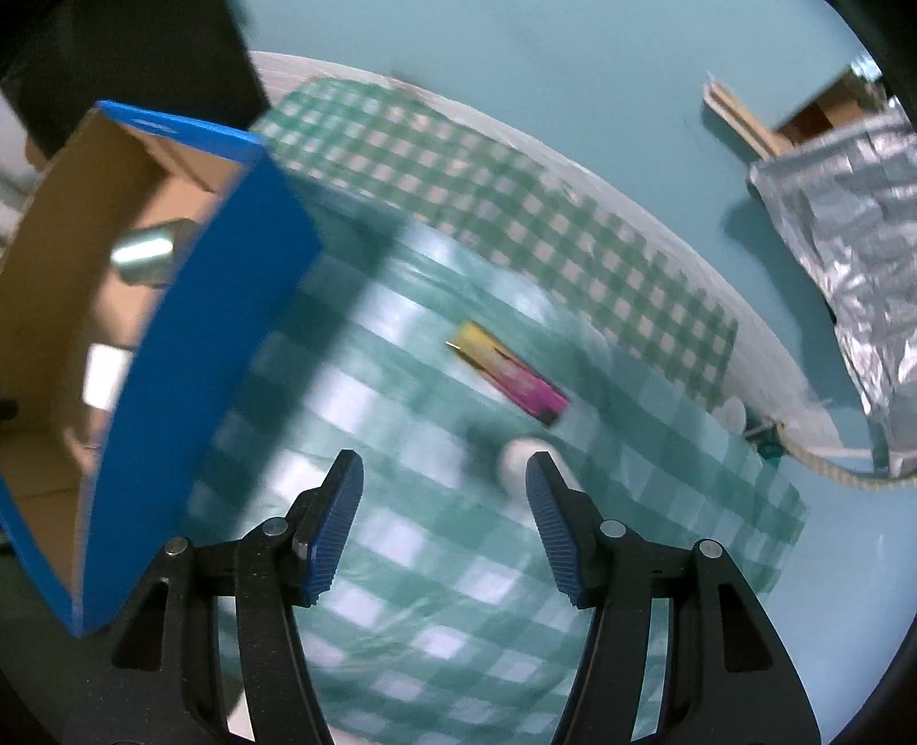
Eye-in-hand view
Would the pink-yellow lighter go between two walls 1.4 inches apart?
A. Yes
B. No

A

What is the distance between the camera and the pink-yellow lighter?
A. 7.9 inches
B. 4.1 inches

A

length the pink-yellow lighter please
A. 6.0 inches
B. 3.1 inches

B

Report the depth value at the table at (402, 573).
A. 7.7 inches
B. 13.1 inches
C. 4.5 inches
D. 22.3 inches

A

